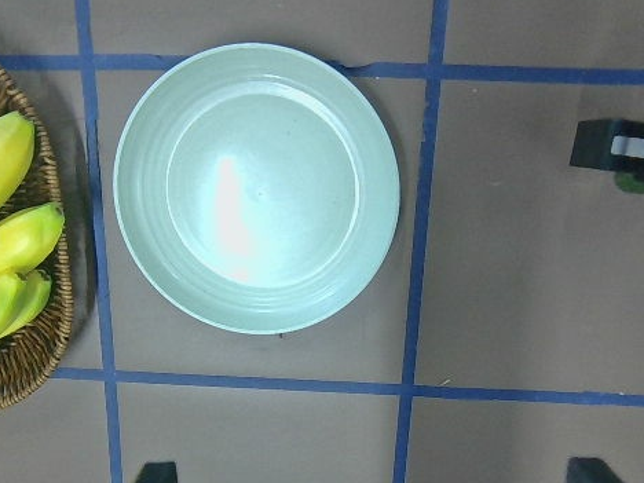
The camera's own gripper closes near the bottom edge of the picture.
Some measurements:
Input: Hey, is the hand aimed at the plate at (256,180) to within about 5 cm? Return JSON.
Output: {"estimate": false}
